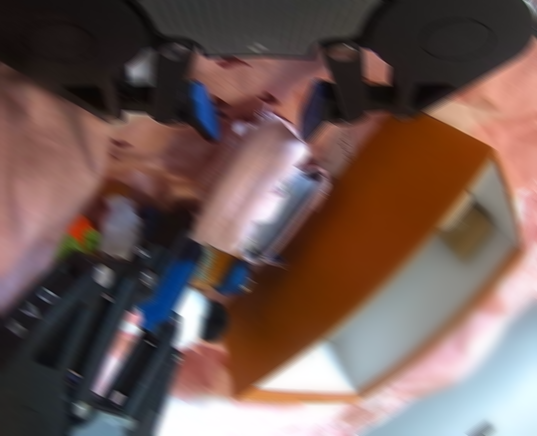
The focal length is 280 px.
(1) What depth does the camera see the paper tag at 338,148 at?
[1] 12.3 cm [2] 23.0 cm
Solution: 2
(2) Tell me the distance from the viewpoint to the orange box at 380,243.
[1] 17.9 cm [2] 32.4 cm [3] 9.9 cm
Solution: 1
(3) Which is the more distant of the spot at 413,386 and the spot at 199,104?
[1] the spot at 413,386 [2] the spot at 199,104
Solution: 1
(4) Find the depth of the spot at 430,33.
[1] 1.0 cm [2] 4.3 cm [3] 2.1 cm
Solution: 2
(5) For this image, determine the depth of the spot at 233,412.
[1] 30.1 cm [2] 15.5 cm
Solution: 1
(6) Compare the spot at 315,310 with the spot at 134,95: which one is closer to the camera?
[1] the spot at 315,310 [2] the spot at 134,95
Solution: 2
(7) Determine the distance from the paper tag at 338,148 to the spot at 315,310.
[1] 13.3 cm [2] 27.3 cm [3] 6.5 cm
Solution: 1
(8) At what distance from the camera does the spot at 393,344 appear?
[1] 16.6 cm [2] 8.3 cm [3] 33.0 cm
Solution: 3
